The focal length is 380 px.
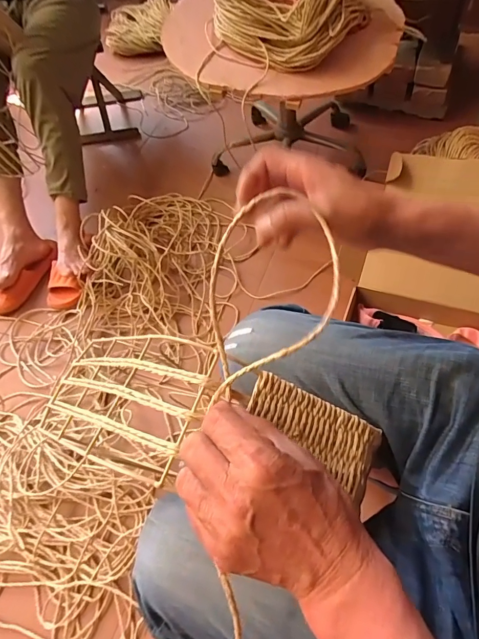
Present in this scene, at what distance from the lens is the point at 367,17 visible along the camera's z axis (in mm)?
797

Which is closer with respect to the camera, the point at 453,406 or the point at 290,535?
the point at 290,535

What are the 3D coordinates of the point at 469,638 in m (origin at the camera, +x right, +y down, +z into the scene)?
(0.183, 0.252, 0.279)

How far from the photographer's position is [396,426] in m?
0.378

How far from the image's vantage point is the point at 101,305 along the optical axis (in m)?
1.051

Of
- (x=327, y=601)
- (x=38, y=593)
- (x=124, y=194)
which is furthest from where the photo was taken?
(x=124, y=194)

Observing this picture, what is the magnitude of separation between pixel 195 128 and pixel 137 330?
2.530ft

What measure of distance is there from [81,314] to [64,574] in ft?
1.800

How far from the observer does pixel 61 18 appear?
1013 mm

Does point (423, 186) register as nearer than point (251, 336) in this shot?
No

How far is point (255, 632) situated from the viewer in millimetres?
320

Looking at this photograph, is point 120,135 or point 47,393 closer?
point 47,393

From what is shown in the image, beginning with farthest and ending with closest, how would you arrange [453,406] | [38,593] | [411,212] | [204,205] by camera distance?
[204,205] → [38,593] → [453,406] → [411,212]

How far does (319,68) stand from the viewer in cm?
80.3

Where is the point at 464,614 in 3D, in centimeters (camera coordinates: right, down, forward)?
(18.5, 24.1, 28.9)

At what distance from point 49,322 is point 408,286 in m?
0.893

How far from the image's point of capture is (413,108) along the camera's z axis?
3.999 ft

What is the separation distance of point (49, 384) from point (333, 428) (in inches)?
32.02

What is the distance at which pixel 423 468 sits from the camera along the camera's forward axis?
0.367 meters

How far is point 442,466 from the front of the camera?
35.0 centimetres

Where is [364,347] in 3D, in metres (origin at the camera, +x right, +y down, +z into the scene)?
(0.138, 0.030, 0.399)

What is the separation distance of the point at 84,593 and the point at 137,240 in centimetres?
74.0

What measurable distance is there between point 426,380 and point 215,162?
39.93 inches
